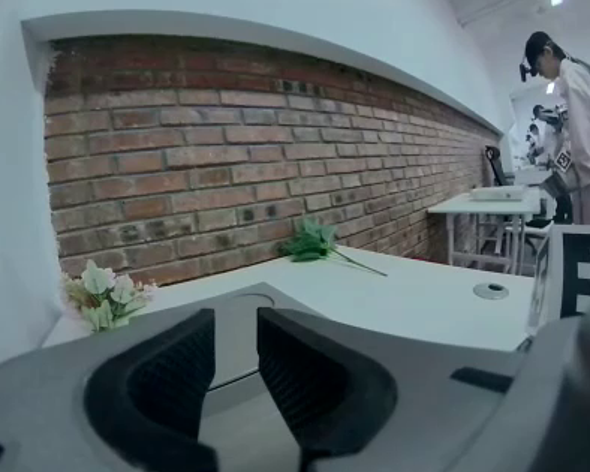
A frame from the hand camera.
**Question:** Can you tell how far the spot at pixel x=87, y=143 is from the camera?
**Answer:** 35.4 cm.

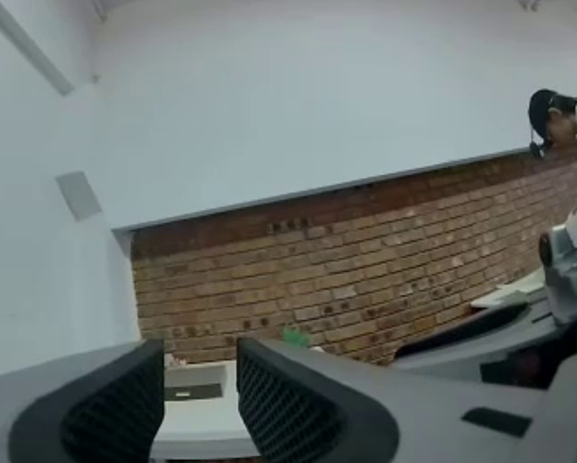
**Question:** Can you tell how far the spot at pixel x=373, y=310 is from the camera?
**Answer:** 125.8 cm.

